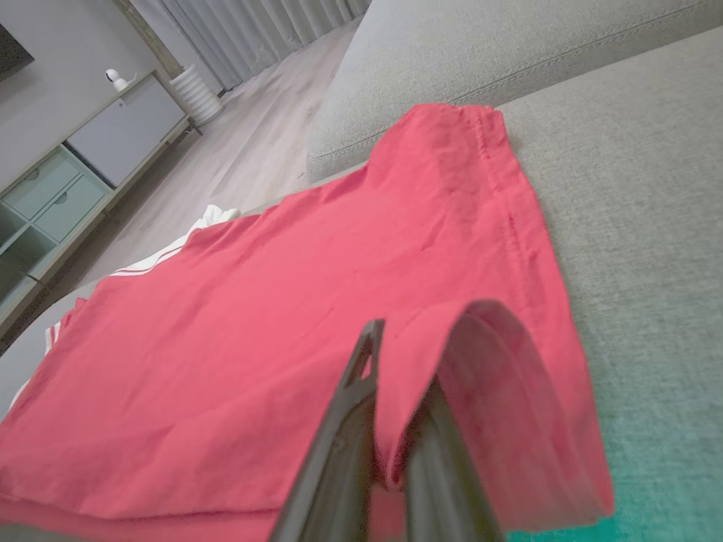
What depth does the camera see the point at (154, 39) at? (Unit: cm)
280.3 cm
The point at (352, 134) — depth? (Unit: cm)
48.1 cm
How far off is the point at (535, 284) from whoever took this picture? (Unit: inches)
5.1 in
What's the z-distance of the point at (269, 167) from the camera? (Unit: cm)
159.8 cm
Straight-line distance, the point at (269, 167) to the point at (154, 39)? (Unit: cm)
202.7 cm
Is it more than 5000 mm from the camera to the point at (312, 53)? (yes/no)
no
